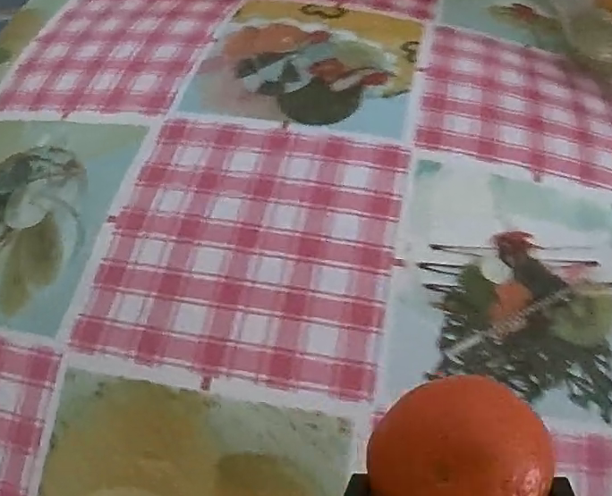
1. Say how far point (50, 199) is from the orange mandarin at pixel (462, 468). (in cm) Answer in JSON.
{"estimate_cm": 22}
2. is the orange mandarin at pixel (462, 468) further away than 20 cm from cam
Answer in JSON.
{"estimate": false}
3. How far from the camera would you say point (437, 461) is in cm? Answer in JSON.
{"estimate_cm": 9}
